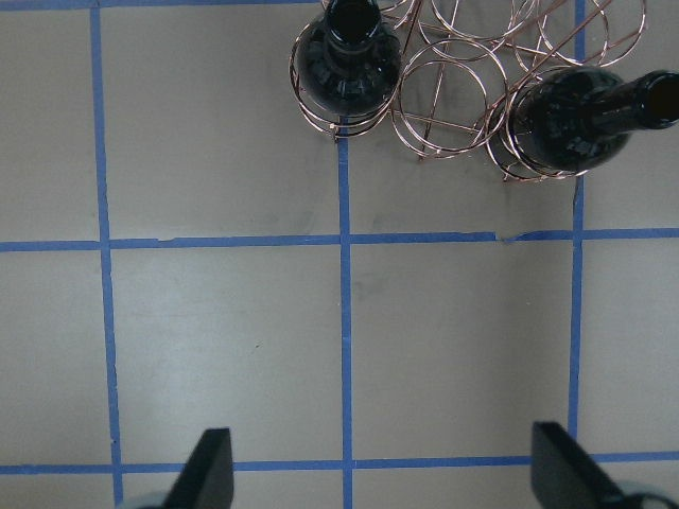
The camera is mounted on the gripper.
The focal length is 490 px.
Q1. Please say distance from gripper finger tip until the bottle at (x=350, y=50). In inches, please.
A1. 7.1 in.

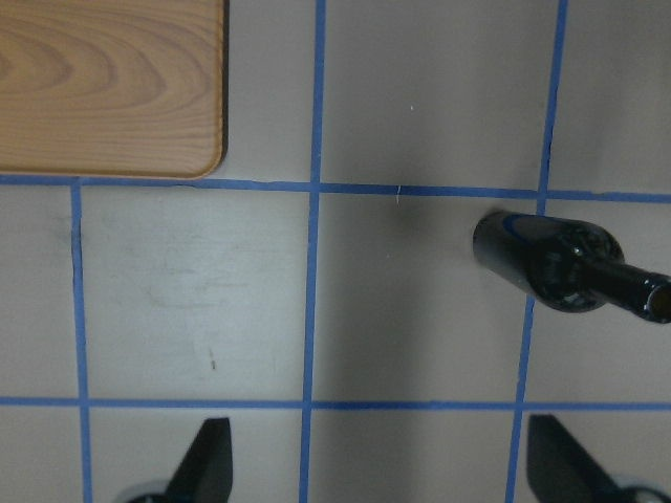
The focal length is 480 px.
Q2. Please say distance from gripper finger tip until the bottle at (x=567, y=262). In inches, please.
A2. 9.8 in.

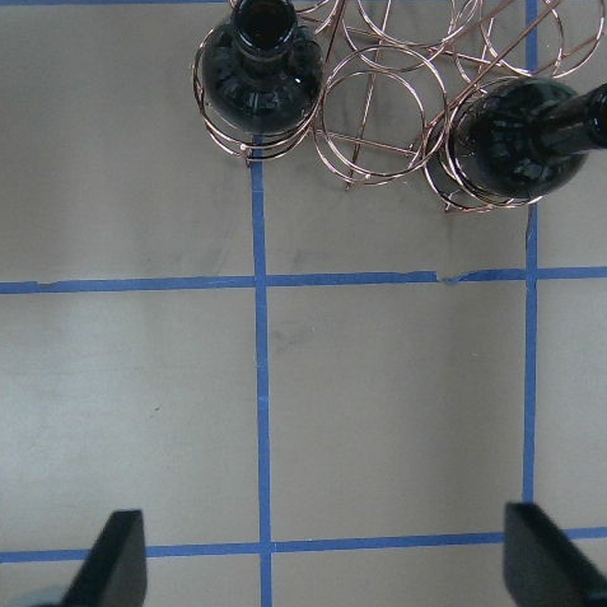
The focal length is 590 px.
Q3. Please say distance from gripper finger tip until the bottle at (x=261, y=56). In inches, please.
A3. 7.4 in.

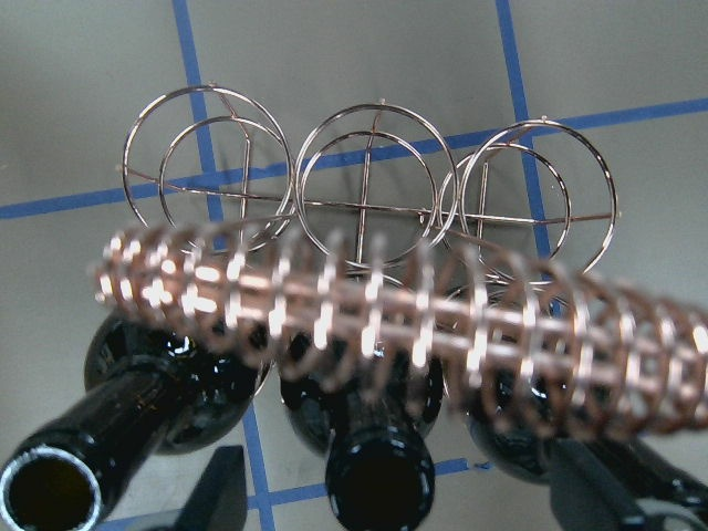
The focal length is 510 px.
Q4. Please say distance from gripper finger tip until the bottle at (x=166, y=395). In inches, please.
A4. 3.0 in.

